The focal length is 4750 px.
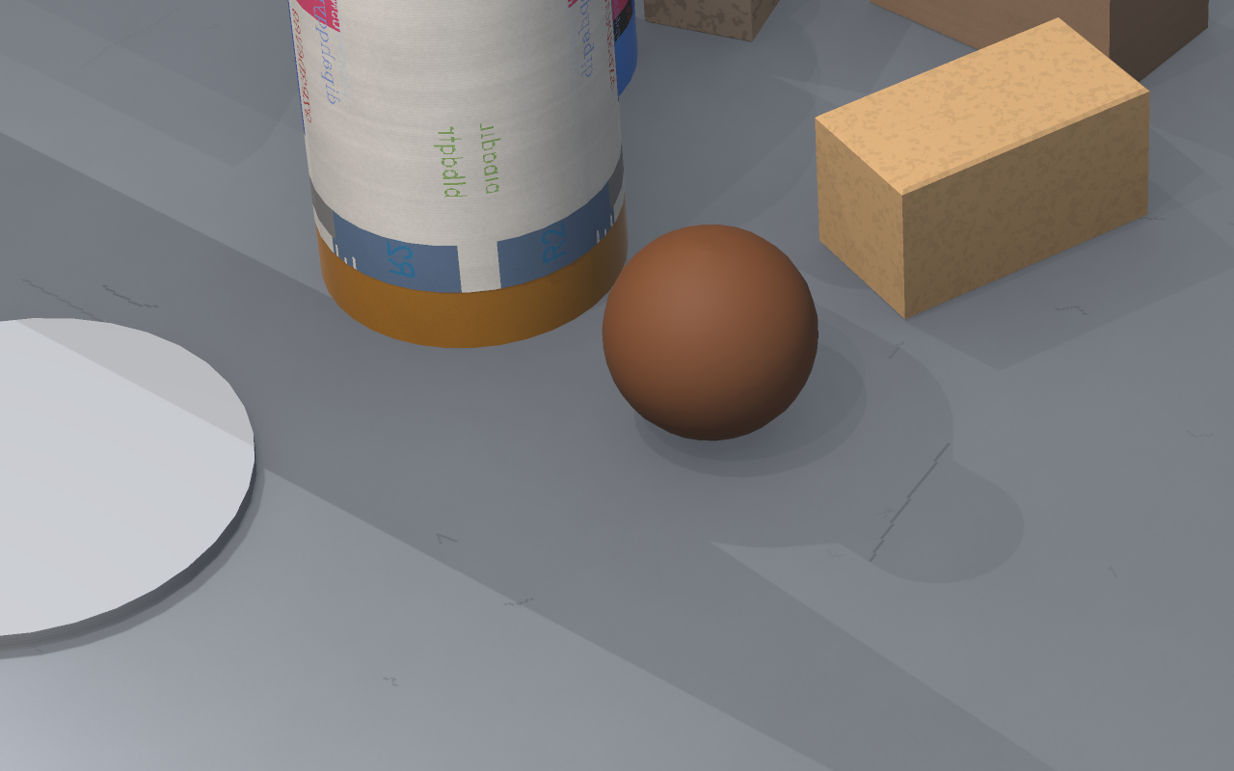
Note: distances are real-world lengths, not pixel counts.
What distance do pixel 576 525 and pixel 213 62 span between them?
0.612 feet

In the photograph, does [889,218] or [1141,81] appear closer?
[889,218]

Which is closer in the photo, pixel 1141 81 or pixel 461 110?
pixel 461 110

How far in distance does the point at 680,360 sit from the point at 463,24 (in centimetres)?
8.0

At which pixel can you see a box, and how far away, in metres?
(982, 166), 0.986 metres

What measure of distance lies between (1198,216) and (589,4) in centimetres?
14.8

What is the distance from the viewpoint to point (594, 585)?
37.05 inches

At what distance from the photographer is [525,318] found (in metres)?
0.999

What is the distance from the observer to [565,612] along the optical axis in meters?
0.935

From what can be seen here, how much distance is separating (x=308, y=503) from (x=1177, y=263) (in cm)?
19.4

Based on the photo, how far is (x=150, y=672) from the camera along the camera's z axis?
0.929m

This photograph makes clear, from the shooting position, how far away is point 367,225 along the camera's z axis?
0.988 m

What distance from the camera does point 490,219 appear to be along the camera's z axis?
3.215 ft

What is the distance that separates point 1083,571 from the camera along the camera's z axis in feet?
3.071

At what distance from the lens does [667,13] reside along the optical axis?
108.4 centimetres

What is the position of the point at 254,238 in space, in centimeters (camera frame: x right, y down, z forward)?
(-7.9, -3.2, 103.5)

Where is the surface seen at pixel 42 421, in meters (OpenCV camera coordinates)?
(-0.119, 0.007, 0.984)
